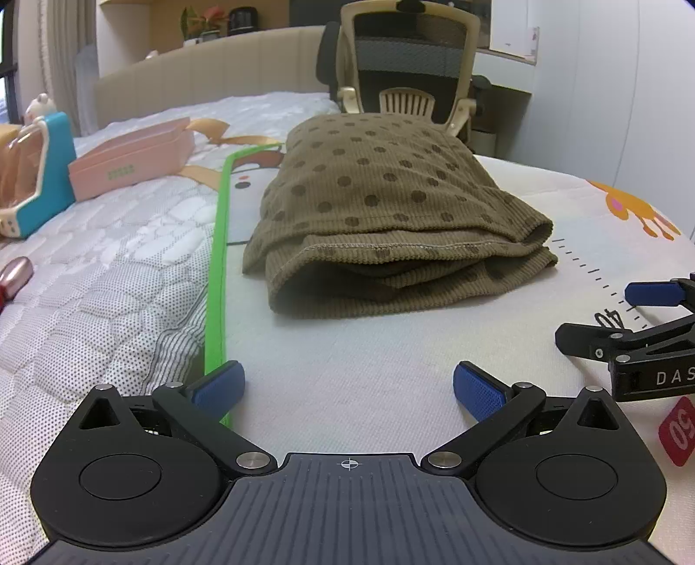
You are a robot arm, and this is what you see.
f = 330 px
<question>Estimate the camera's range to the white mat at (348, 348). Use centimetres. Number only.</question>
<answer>17.6</answer>
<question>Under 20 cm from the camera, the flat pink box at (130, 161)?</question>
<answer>No.</answer>
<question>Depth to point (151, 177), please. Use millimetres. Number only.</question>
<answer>408</answer>
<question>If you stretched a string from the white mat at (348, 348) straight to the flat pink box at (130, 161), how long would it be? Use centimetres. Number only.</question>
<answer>45.2</answer>
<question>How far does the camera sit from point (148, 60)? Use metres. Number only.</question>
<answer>1.089</answer>
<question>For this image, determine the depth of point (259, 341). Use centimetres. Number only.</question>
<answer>17.8</answer>
